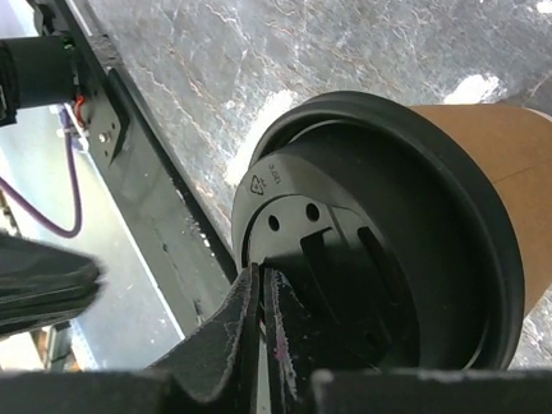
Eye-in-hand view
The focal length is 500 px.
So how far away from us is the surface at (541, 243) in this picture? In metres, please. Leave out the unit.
0.123
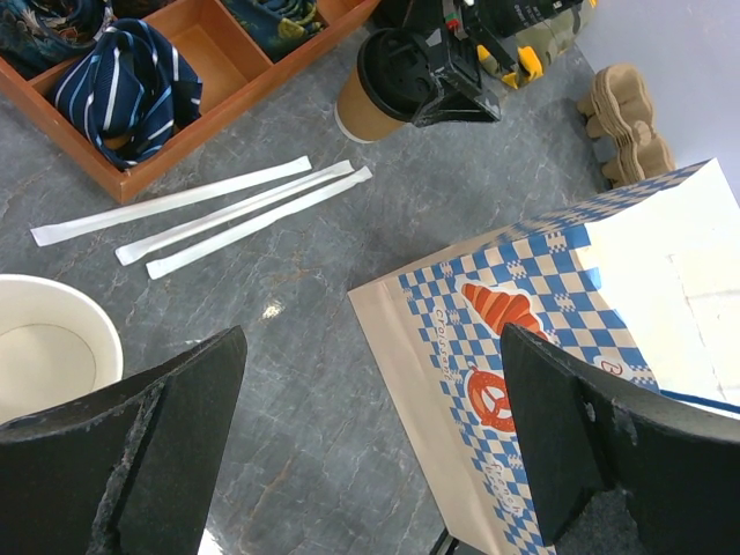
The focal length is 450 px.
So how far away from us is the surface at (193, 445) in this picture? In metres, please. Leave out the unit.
0.107
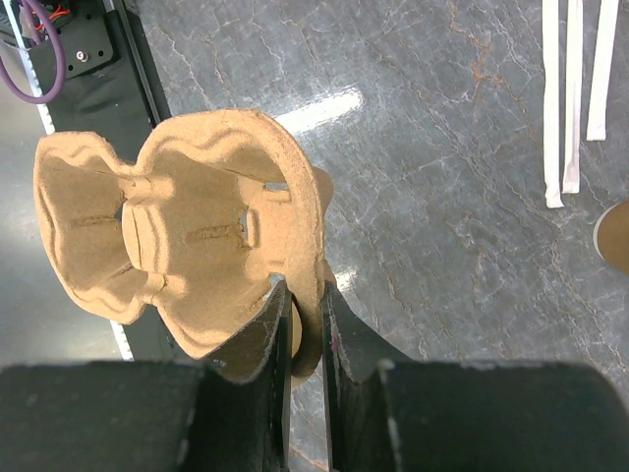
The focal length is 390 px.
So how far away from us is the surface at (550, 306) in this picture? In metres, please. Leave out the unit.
0.354
